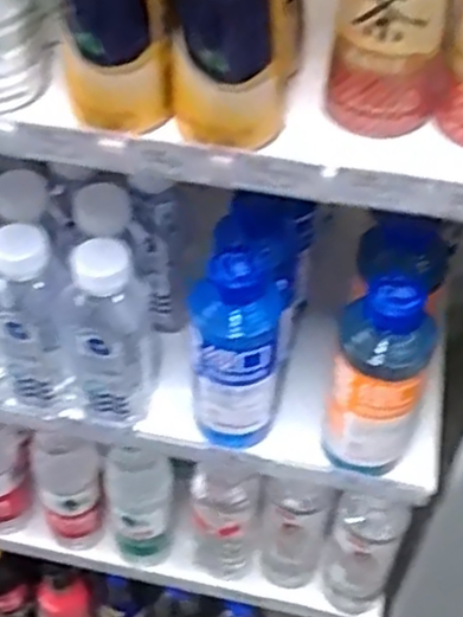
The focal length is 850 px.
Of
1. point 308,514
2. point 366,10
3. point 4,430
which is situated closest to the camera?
point 366,10

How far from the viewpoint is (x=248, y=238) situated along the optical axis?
0.635 metres

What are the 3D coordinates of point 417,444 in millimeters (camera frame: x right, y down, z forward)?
(157, 117, 731)

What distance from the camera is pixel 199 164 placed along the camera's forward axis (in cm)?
50.5

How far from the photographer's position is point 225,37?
0.452 metres

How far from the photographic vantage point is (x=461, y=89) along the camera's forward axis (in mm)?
494

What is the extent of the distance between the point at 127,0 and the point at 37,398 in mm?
345

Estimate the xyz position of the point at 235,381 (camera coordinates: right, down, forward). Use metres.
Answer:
(0.002, 0.054, 0.621)

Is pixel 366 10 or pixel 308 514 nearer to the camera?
pixel 366 10

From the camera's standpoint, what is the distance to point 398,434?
635 millimetres

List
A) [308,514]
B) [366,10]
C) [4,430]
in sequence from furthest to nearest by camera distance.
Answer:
[4,430] > [308,514] > [366,10]

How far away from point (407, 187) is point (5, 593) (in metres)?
0.793

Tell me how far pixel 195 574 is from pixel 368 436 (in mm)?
361

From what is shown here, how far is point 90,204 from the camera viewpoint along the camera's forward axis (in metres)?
0.633

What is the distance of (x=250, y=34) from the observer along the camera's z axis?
45.2cm

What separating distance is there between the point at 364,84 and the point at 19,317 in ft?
0.970

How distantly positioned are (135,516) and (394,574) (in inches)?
10.16

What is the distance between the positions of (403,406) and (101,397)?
23.0 cm

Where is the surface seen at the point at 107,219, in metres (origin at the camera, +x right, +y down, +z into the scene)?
(-0.093, -0.065, 0.635)

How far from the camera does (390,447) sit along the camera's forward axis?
2.115 feet

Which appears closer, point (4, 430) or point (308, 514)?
point (308, 514)

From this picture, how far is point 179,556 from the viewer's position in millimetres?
905
